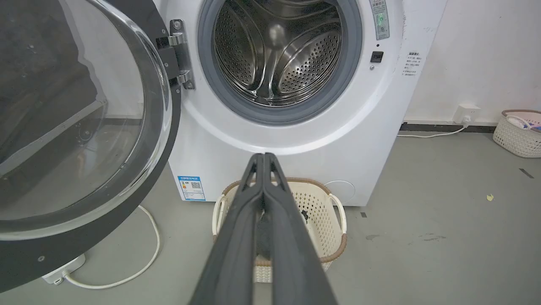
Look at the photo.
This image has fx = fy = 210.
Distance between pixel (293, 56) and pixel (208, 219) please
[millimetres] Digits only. 639
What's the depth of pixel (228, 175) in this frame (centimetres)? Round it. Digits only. 61
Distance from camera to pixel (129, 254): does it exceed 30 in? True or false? false
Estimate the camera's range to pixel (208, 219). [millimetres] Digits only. 659
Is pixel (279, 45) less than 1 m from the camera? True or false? true
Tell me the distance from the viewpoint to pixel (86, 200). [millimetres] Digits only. 294
